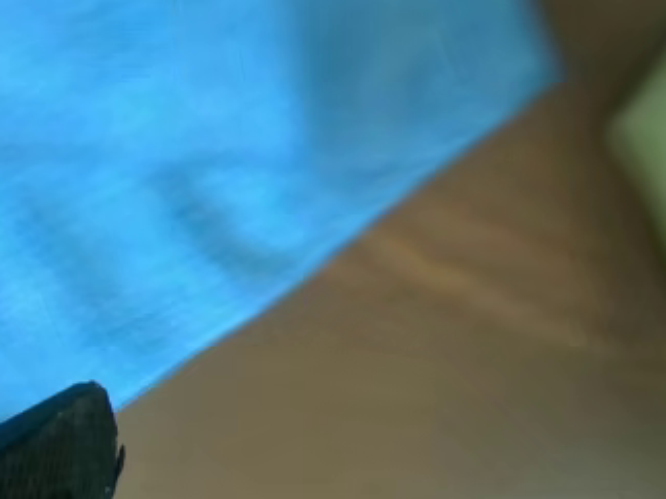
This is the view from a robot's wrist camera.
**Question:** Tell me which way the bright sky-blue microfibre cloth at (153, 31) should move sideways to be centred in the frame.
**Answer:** right

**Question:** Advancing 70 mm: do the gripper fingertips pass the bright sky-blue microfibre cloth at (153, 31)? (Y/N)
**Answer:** N

